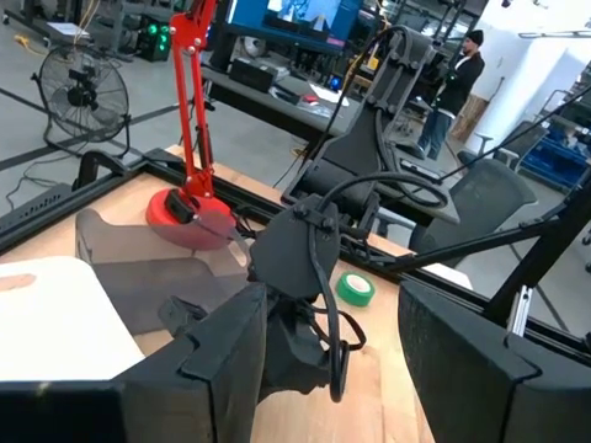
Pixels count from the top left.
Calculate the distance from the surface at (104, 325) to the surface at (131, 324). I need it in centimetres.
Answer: Approximately 10.6 centimetres.
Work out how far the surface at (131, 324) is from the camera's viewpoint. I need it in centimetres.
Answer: Approximately 43.8 centimetres.
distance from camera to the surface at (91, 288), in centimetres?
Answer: Approximately 36.4 centimetres.
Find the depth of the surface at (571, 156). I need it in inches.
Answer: Approximately 183.1 inches.
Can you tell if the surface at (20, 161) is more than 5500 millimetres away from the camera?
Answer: No.
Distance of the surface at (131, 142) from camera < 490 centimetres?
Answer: Yes.
